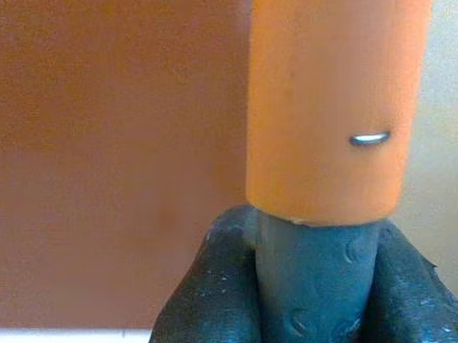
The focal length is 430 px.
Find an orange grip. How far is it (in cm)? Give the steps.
Pixel: (340, 15)
Endpoints: (249, 83), (417, 88)
Span in the image = √((417 − 249)² + (88 − 83)²) = 168 px
Actual span ≈ 2.2 cm
Depth = focal length × actual span ÷ span in the image = 430 × 2.2 ÷ 168 = 5.6 cm
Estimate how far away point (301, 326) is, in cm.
6.6
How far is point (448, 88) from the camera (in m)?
0.697
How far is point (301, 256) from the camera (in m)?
0.061
